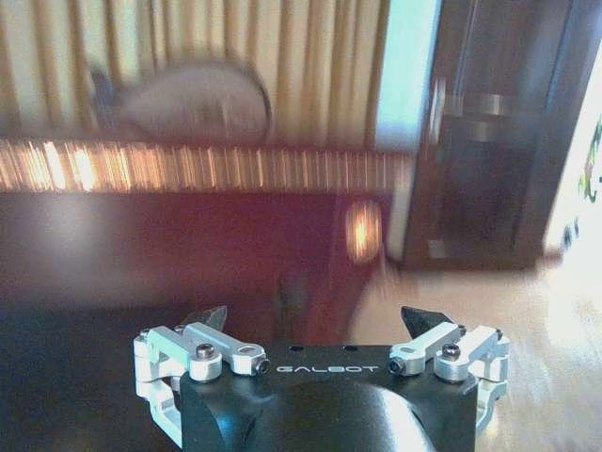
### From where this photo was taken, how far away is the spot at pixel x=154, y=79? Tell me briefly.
About 1.36 m from the camera.

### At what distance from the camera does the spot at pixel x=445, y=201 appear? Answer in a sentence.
That's 1.90 m.

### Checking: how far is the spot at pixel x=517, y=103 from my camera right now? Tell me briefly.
About 1.74 m from the camera.

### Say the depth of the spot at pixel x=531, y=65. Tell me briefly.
Approximately 1.69 m.

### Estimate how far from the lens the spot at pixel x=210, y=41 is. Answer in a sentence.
I'd estimate 1.72 m.

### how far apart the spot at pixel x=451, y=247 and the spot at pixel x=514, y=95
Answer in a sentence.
My estimate is 0.80 m.

